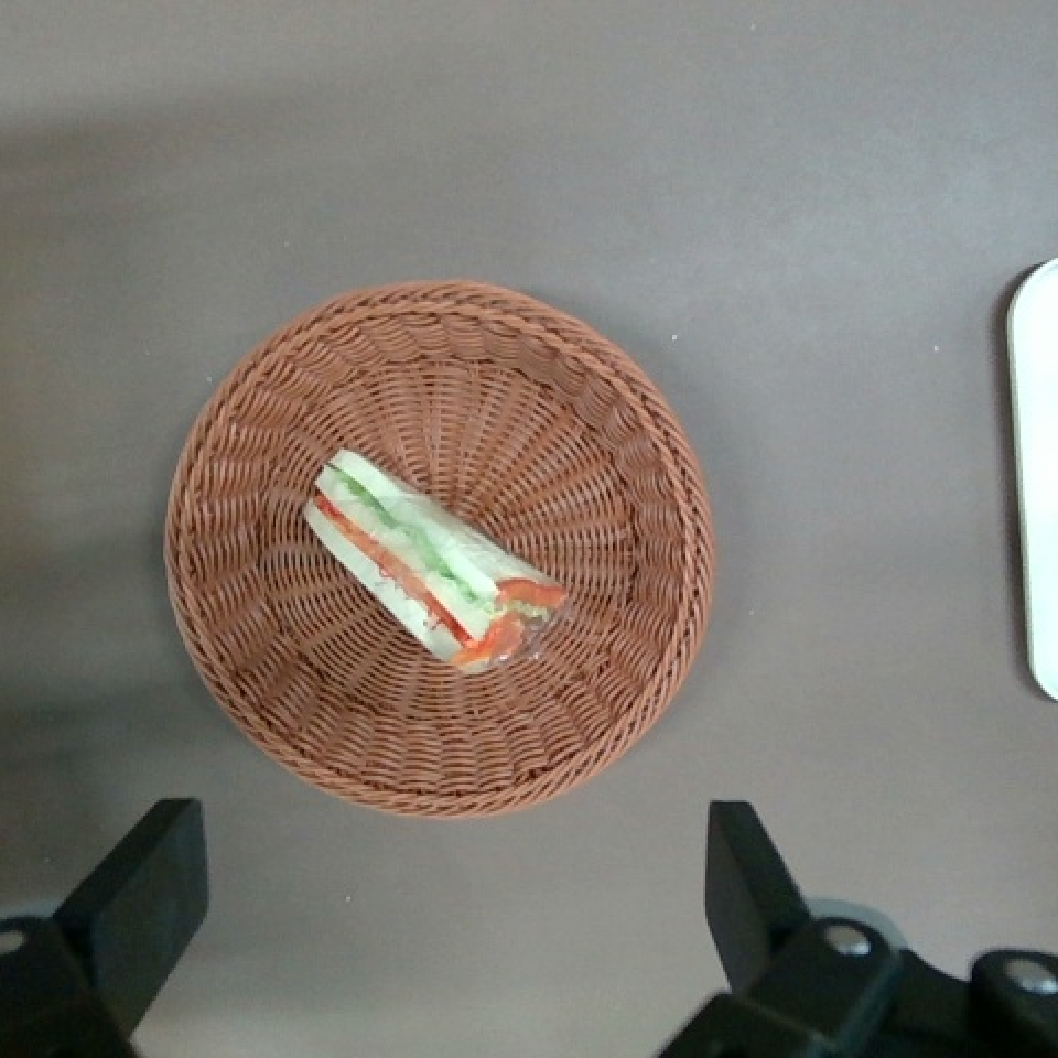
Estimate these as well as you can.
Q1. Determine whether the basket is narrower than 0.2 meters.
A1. No.

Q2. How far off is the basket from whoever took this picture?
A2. It's about 0.490 meters away.

